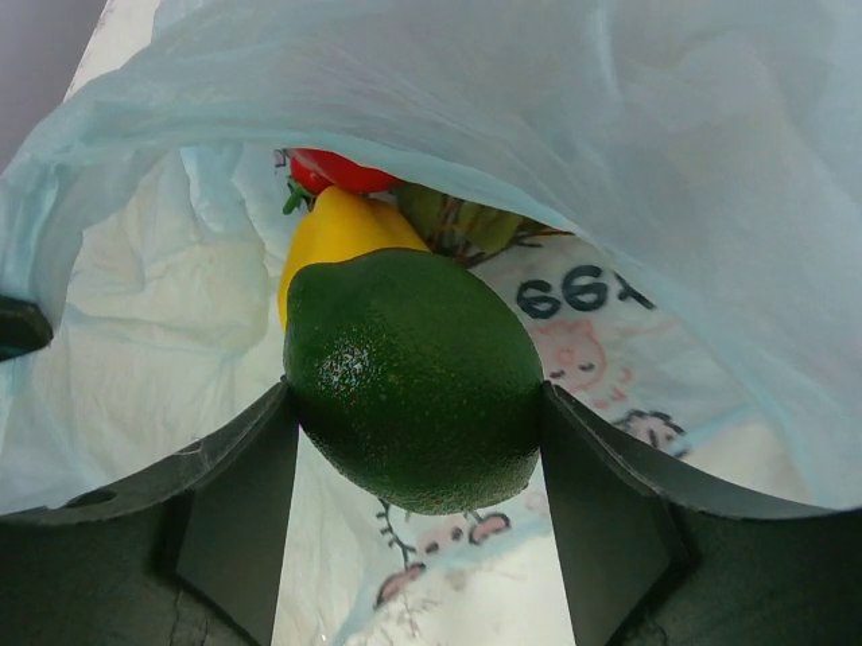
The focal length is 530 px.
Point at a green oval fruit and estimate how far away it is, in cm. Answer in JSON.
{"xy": [414, 369], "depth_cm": 12.1}
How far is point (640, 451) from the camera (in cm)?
9.5
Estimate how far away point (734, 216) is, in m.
0.214
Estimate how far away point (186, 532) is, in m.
0.071
